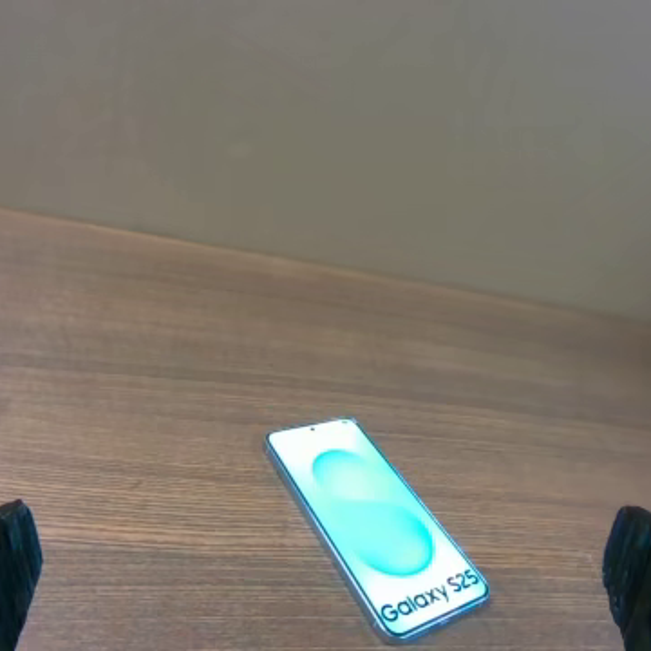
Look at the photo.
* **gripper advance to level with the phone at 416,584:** 14.1 centimetres
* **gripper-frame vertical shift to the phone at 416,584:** down by 17.9 centimetres
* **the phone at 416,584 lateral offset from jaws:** right by 4.4 centimetres
